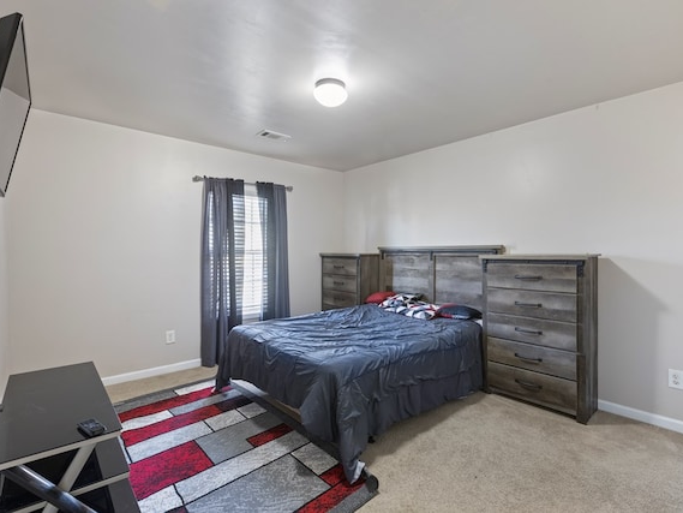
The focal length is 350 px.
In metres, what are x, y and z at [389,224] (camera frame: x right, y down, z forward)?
(0.62, -0.42, 4.49)

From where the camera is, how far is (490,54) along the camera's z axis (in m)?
2.07

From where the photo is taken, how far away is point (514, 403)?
2.85 meters

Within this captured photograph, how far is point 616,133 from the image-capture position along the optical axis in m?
2.69

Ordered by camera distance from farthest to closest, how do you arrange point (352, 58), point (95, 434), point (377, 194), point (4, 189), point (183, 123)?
1. point (377, 194)
2. point (183, 123)
3. point (352, 58)
4. point (4, 189)
5. point (95, 434)

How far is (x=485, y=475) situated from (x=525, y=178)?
249 cm

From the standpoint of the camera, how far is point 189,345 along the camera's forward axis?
3700 millimetres

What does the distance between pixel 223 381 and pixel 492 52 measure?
10.3 feet

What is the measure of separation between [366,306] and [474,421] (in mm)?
1617

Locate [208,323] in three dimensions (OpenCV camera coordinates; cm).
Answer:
(-142, 72, 372)

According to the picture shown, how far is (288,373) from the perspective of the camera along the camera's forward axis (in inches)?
90.7

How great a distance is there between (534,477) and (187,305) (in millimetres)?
3295

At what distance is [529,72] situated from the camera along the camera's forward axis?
2.28 meters

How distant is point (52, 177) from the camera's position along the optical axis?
296cm

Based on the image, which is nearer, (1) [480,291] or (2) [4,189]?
(2) [4,189]

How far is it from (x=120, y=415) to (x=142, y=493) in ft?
3.56

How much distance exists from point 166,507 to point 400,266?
3.19 metres

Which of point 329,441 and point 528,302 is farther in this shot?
point 528,302

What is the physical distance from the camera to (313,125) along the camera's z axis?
324 cm

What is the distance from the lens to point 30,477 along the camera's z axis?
3.42ft

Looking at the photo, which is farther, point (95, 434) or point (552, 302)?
point (552, 302)

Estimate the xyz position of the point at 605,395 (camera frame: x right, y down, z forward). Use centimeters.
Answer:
(209, 110, 276)

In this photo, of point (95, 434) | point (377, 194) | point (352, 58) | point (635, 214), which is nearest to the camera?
point (95, 434)
